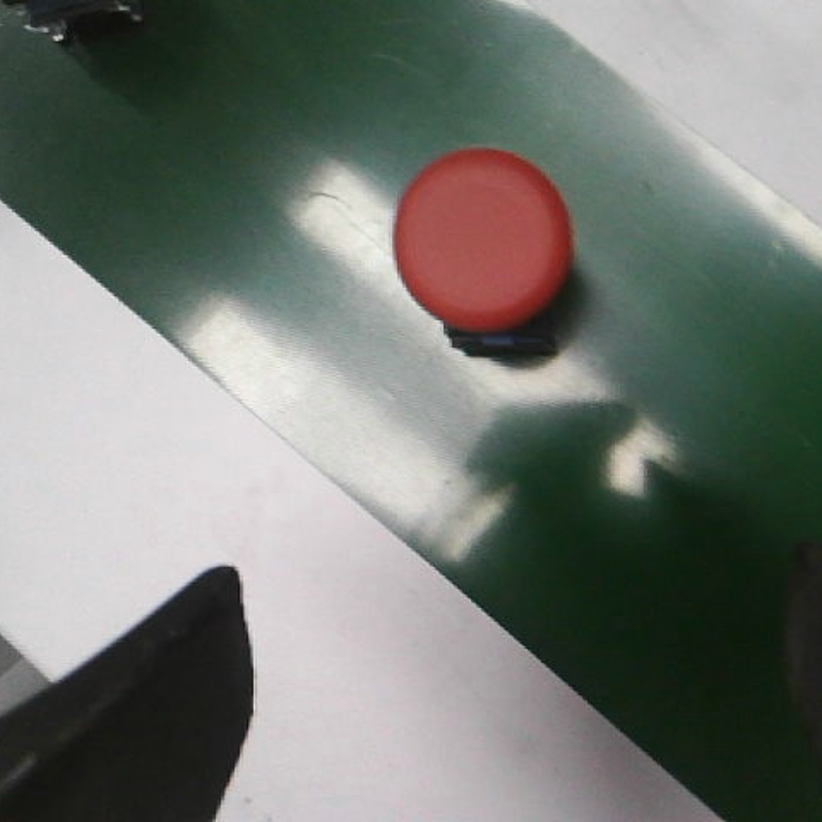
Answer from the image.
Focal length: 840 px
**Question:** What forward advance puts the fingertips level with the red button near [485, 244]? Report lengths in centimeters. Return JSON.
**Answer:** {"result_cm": 7.4}

